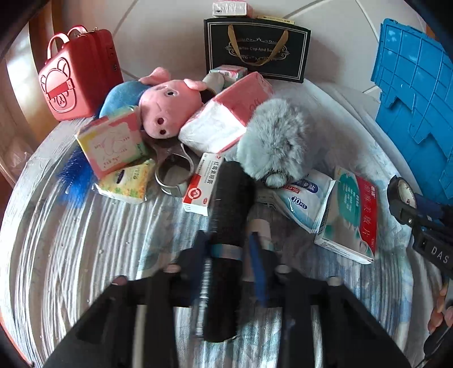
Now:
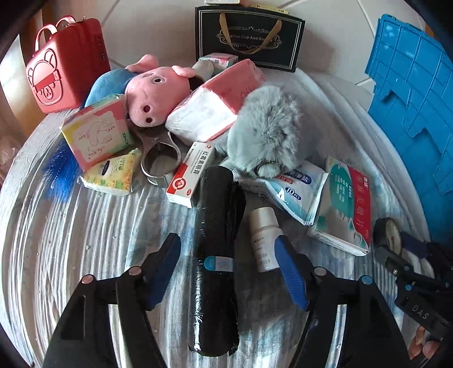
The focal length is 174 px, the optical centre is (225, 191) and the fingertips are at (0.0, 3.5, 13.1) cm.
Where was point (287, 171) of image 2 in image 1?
[294, 180]
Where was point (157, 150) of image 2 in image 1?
[170, 161]
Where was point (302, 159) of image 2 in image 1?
[309, 168]
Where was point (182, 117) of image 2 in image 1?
[195, 130]
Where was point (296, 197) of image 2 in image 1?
[302, 206]
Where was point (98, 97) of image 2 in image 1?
[112, 108]
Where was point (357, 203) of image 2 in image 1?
[363, 212]
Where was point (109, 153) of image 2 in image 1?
[124, 163]
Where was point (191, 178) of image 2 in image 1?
[205, 187]
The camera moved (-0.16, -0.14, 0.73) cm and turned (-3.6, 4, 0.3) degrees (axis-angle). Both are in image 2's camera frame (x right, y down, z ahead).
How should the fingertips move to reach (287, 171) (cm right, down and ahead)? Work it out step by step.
Match in image 1: (294, 180)
Lens distortion: small
With the camera's turn undone = (294, 180) rotated by (3.6, -4, -0.3) degrees = (281, 169)
Parallax in x = 281 − 287 = -6 px, too small to triangulate
Estimated depth ≈ 14.6 cm
Right of the camera ≈ 5.5 cm
Down from the camera ≈ -1.8 cm
Offset = (right, down, depth) − fingertips = (5.5, -1.8, 14.6) − (0.0, 3.5, 13.1) = (5.5, -5.3, 1.5) cm
Between the fingers? no
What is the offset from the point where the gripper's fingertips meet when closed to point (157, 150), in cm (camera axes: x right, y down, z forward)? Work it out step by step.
Match in image 1: (170, 161)
Lens distortion: small
With the camera's turn undone = (170, 161) rotated by (3.6, -4, -0.3) degrees = (155, 149)
Parallax in x = 155 − 157 = -2 px, too small to triangulate
Estimated depth ≈ 18.1 cm
Right of the camera ≈ -7.7 cm
Down from the camera ≈ -4.6 cm
Offset = (right, down, depth) − fingertips = (-7.7, -4.6, 18.1) − (0.0, 3.5, 13.1) = (-7.7, -8.1, 5.0) cm
Between the fingers? no
